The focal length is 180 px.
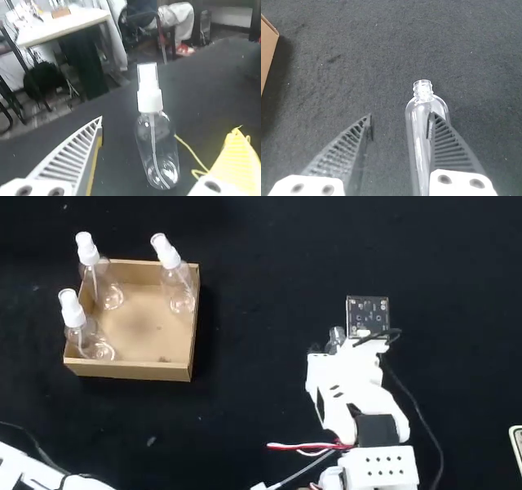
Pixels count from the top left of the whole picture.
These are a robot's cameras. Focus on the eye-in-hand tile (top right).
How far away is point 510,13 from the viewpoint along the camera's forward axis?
0.233 metres

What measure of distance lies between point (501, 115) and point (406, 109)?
0.099 meters

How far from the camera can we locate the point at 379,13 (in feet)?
0.835

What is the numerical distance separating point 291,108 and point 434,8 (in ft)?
0.727

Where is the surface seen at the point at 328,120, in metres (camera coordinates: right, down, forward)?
(-0.069, 0.028, 0.210)

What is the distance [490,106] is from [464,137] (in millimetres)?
45

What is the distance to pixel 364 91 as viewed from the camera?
0.217 m

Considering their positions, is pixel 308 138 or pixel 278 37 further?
pixel 278 37

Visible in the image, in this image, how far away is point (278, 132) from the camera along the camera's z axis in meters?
0.211

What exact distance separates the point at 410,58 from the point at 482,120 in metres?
0.107

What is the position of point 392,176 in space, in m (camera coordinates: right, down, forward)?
(0.003, 0.080, 0.184)

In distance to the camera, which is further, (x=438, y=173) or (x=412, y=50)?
(x=412, y=50)

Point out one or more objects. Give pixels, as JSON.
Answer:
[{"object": "cardboard box", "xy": [265, 53]}, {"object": "uncapped bottle", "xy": [420, 130]}]

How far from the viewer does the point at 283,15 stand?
10.65 inches

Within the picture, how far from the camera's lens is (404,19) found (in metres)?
0.247

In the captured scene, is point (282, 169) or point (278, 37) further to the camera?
point (278, 37)

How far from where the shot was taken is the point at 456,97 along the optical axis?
0.204 metres

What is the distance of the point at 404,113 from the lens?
0.203 m
